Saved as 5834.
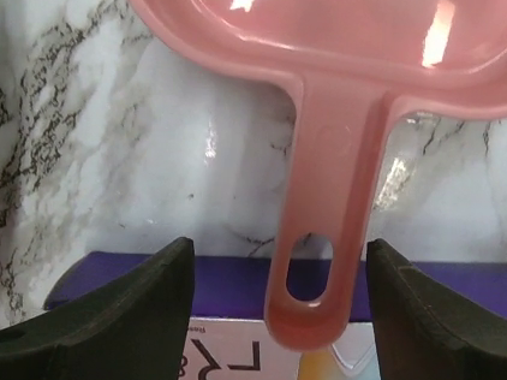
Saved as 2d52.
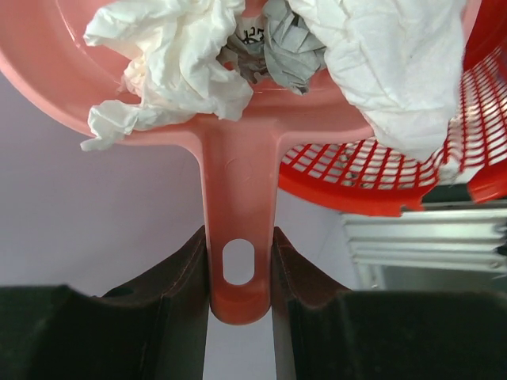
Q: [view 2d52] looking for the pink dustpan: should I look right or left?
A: left
